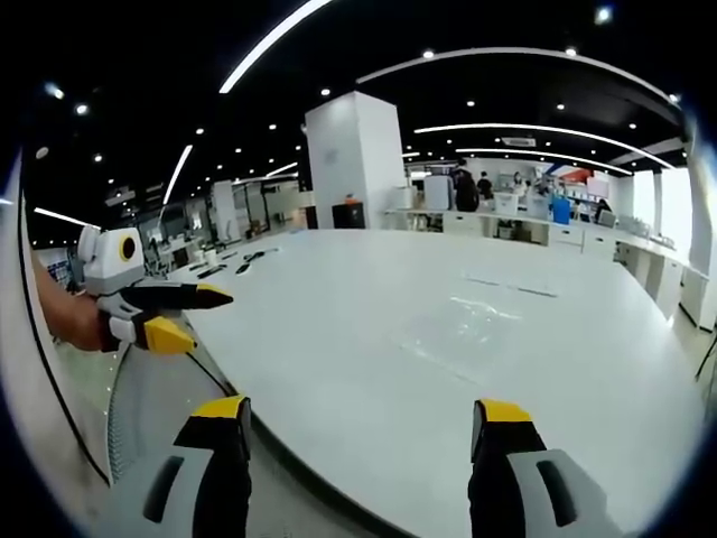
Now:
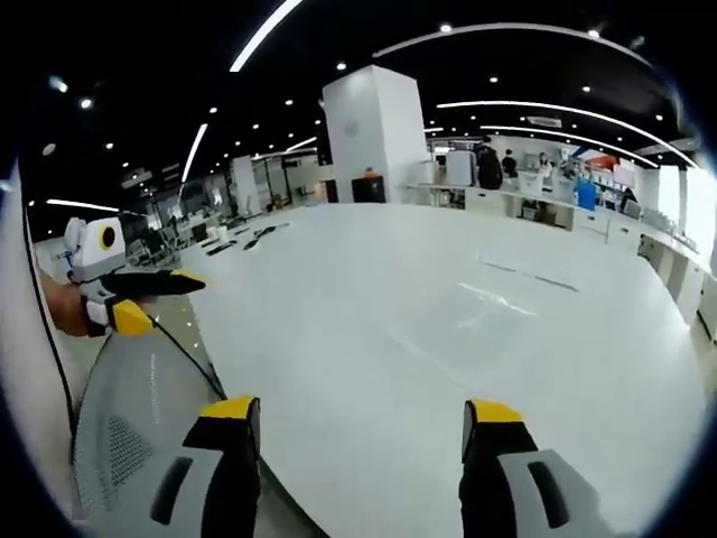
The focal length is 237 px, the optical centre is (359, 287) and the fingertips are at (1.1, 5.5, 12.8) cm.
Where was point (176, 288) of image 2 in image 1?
[203, 303]
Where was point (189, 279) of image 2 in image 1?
[217, 293]
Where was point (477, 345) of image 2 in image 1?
[474, 347]
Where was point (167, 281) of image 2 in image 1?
[194, 296]
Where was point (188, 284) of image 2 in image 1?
[215, 298]
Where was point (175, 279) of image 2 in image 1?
[202, 294]
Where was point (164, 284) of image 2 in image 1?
[190, 298]
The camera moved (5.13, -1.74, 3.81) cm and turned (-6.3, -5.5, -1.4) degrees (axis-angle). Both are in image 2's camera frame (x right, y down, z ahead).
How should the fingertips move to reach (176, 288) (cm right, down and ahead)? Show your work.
Same point in image 1: (203, 303)
Lens distortion: too large to triangulate
Estimated depth ≈ 22.2 cm
Right of the camera ≈ -22.0 cm
Down from the camera ≈ 0.1 cm
Offset = (right, down, depth) − fingertips = (-22.0, 0.1, 22.2) − (1.1, 5.5, 12.8) = (-23.1, -5.4, 9.4) cm
If I closed now, would that point be between the fingertips? no
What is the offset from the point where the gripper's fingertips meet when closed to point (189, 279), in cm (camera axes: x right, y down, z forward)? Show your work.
Same point in image 1: (217, 293)
Lens distortion: too large to triangulate
Estimated depth ≈ 22.9 cm
Right of the camera ≈ -20.2 cm
Down from the camera ≈ -1.0 cm
Offset = (right, down, depth) − fingertips = (-20.2, -1.0, 22.9) − (1.1, 5.5, 12.8) = (-21.3, -6.5, 10.1) cm
If I closed now, would that point be between the fingertips? no
